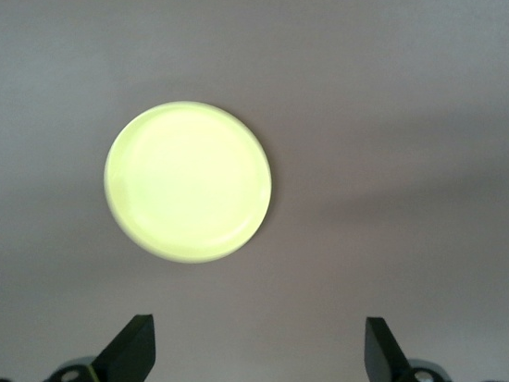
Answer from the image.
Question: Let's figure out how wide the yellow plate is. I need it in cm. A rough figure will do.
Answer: 19

